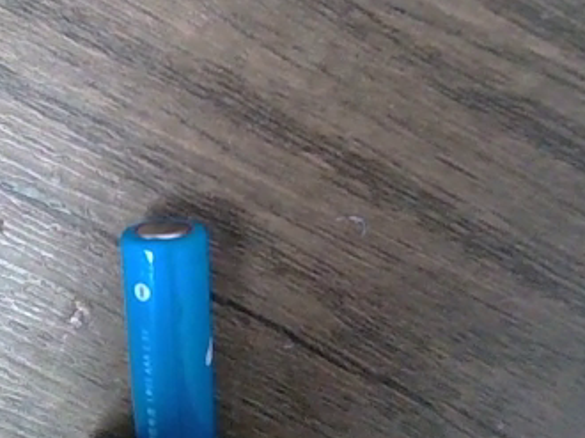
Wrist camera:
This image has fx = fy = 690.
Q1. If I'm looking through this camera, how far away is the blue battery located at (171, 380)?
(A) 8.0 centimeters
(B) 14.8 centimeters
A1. A

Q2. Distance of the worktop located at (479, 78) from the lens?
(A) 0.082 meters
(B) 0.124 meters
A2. A

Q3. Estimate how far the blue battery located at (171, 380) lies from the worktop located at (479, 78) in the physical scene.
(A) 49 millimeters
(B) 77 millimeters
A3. A

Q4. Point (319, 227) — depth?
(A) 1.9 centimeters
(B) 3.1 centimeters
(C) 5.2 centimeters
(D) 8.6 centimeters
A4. D

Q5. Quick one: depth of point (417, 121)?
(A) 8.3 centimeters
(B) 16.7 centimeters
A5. A

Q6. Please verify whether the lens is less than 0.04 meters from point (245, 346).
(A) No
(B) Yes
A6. A

